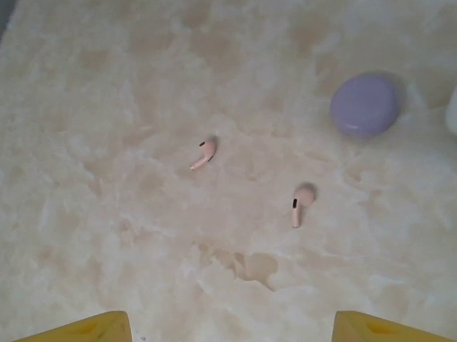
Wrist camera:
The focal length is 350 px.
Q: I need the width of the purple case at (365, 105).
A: 50mm
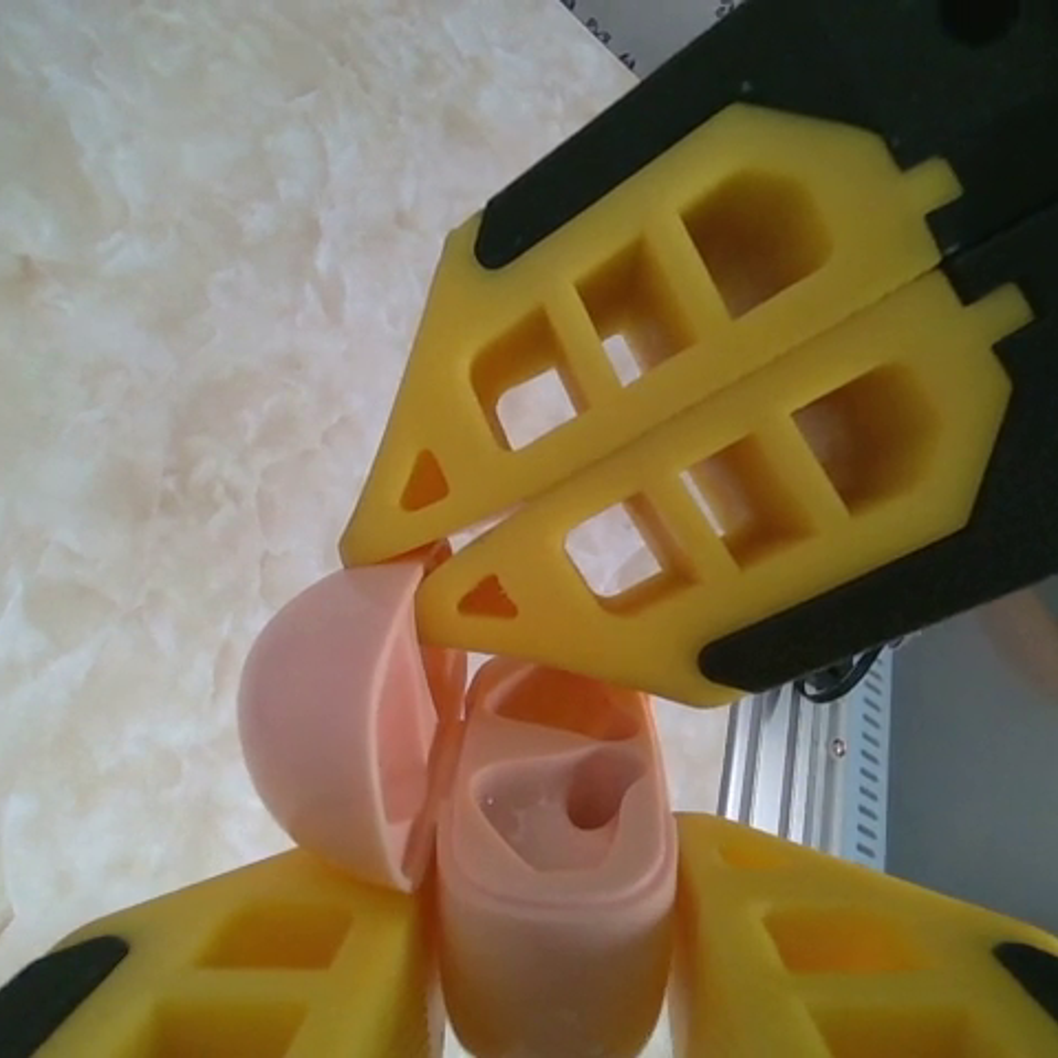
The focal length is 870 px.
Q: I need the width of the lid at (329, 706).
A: 18mm
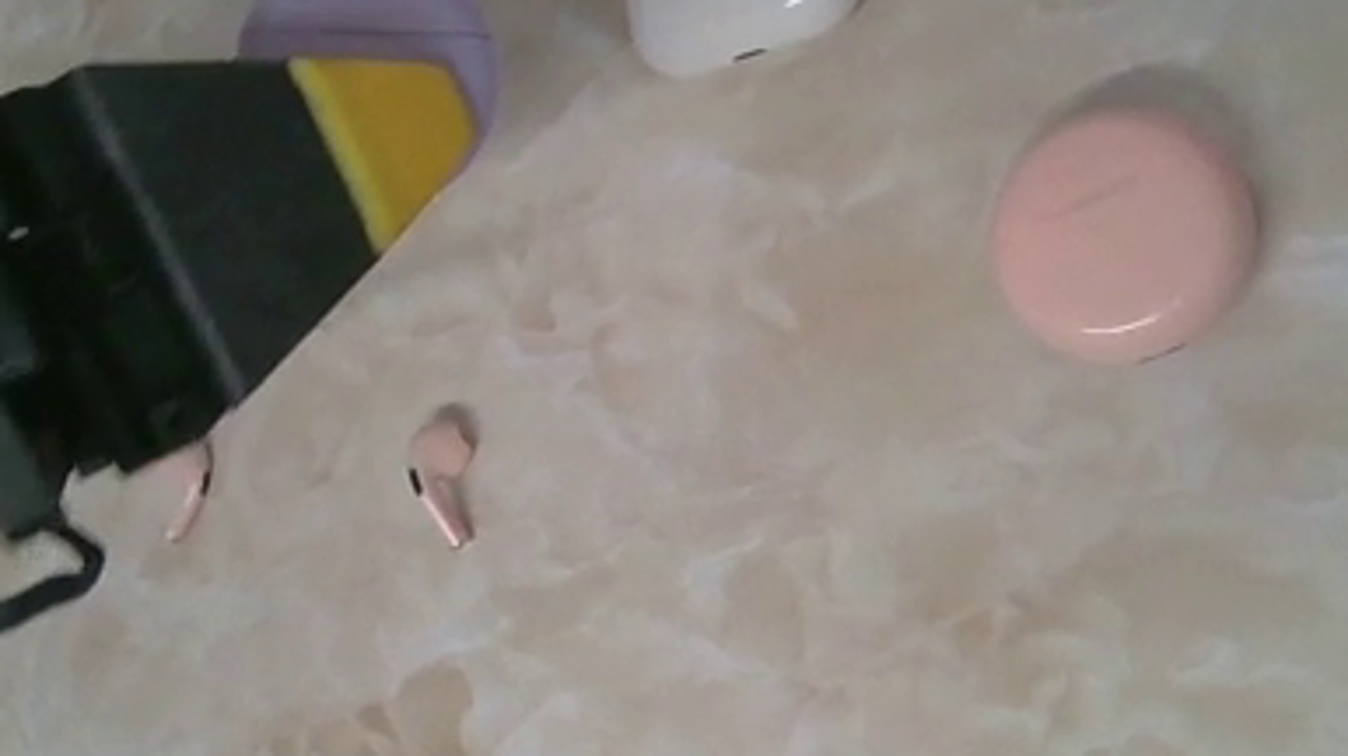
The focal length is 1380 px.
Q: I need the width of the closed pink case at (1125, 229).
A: 47mm
